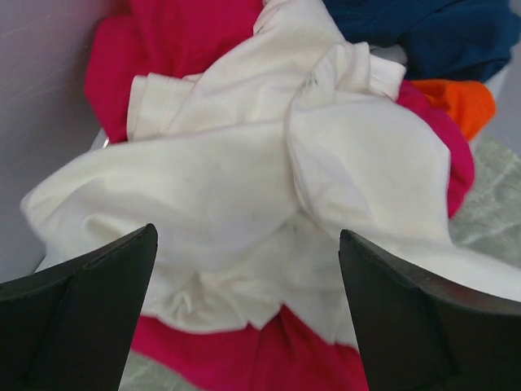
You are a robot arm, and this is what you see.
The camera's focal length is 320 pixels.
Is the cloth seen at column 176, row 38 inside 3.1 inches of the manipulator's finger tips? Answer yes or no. No
